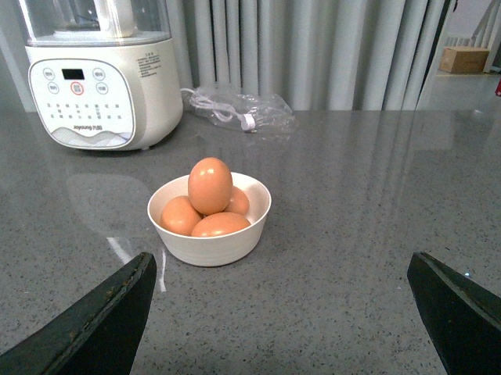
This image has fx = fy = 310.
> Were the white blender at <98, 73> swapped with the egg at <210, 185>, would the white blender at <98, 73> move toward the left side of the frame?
no
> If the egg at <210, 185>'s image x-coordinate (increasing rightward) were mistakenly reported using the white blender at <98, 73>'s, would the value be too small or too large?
too small
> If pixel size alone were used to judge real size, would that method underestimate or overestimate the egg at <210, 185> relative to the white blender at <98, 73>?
overestimate
